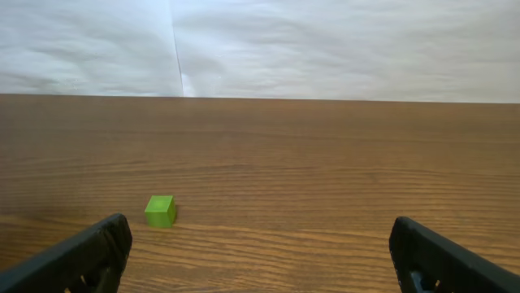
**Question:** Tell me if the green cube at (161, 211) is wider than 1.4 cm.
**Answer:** yes

